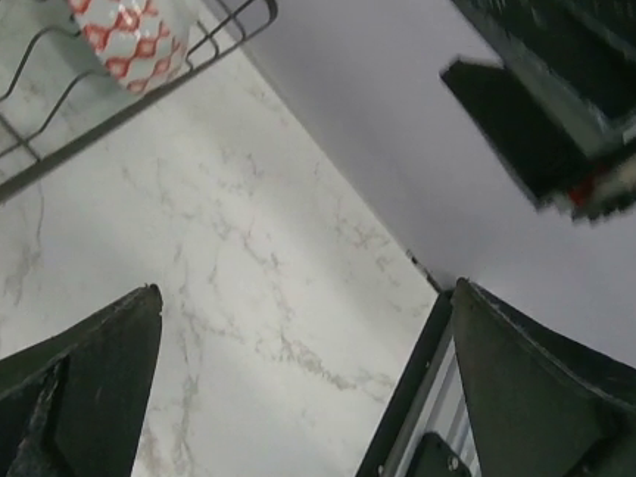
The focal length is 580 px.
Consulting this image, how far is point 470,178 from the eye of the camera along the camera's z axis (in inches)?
24.13

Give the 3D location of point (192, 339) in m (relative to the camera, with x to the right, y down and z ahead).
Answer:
(-0.093, 0.074, 0.426)

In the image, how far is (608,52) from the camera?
0.18 m

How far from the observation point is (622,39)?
175 mm

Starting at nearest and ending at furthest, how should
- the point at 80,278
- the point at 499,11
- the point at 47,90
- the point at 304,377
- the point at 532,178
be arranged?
the point at 499,11 → the point at 532,178 → the point at 80,278 → the point at 47,90 → the point at 304,377

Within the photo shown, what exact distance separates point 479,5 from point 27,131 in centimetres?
32.8

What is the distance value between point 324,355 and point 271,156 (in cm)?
19.0

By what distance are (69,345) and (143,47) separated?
1.025 feet

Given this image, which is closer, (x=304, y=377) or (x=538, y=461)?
(x=538, y=461)

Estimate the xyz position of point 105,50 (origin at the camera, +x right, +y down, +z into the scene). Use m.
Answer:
(-0.135, -0.119, 0.361)

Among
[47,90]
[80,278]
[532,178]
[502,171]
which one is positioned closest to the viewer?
[532,178]

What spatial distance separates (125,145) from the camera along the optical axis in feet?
1.46

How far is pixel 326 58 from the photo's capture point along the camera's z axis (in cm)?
60.6

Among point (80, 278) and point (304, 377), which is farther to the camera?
point (304, 377)

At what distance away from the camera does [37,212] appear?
381mm

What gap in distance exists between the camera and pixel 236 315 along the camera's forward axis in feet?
1.51

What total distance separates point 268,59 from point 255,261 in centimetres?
22.8

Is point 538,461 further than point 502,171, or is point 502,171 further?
point 502,171

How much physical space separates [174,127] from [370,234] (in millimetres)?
230

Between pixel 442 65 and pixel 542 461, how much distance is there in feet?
1.68

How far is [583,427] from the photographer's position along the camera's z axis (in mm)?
77

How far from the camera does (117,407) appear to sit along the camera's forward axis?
0.12 metres

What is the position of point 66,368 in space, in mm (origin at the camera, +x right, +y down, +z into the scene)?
(-40, 21, 92)
